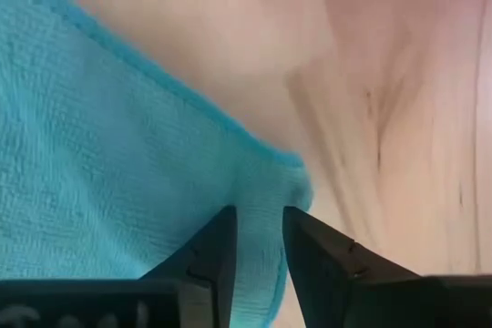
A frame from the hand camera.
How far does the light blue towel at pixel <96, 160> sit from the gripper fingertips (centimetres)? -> 5.9cm
